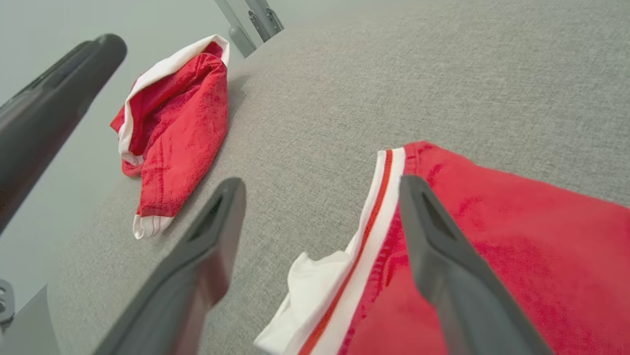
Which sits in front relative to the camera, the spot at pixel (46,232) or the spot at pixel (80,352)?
Closer: the spot at pixel (80,352)
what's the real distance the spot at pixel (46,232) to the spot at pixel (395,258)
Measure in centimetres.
~101.5 cm
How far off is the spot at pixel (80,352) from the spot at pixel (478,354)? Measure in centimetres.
About 34.5 cm apart.
